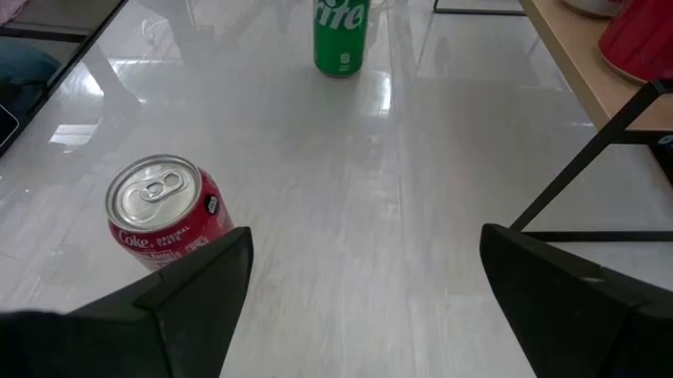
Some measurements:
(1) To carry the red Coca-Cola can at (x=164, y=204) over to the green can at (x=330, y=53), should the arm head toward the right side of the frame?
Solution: yes
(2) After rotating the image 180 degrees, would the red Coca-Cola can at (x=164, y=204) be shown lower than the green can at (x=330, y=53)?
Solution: no
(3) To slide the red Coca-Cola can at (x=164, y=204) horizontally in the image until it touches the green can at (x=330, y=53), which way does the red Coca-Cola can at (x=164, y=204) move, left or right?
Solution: right
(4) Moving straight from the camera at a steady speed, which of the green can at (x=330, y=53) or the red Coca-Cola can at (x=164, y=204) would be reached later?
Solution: the green can
